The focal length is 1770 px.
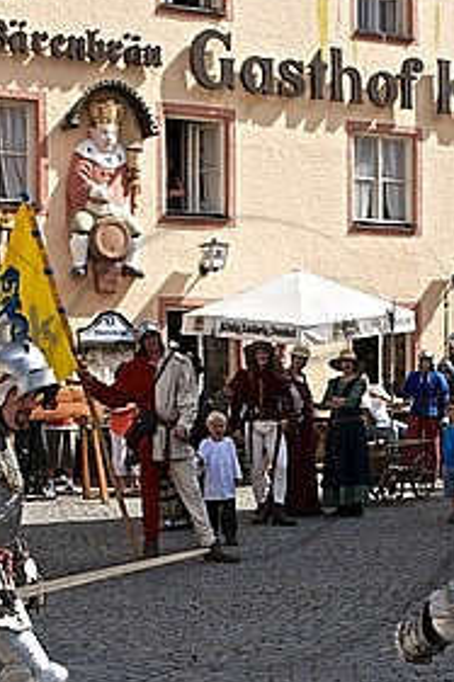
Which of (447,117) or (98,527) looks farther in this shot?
(447,117)

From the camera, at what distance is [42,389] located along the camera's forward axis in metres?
6.22

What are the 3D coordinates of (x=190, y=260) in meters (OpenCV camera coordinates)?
(-0.49, -1.07, 23.84)

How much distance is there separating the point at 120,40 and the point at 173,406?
10.7 m

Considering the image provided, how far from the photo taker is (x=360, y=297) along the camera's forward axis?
1902 cm

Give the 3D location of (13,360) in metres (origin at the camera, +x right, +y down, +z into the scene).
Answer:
(-0.75, 0.07, 6.22)

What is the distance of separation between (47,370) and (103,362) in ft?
54.6

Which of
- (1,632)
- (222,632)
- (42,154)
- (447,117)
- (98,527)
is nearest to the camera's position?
(1,632)

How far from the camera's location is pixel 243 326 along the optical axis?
1821cm

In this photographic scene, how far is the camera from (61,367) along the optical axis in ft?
43.1

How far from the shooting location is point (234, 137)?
2448 centimetres

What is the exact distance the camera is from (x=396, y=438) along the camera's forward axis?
2065 cm

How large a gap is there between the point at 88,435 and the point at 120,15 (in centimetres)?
655

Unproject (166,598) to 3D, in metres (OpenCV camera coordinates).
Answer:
(-0.41, 1.75, 11.94)

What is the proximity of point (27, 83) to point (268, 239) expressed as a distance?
421 centimetres

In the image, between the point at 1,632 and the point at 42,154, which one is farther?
the point at 42,154

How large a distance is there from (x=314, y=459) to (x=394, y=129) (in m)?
9.52

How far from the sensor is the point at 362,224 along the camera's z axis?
25.6 metres

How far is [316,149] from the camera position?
2537 centimetres

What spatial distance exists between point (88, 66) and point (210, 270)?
3.10 m

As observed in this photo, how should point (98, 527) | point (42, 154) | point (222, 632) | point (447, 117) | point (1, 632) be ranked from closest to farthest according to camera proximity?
point (1, 632) → point (222, 632) → point (98, 527) → point (42, 154) → point (447, 117)

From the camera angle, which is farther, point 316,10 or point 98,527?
point 316,10

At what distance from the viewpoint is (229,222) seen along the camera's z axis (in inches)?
955
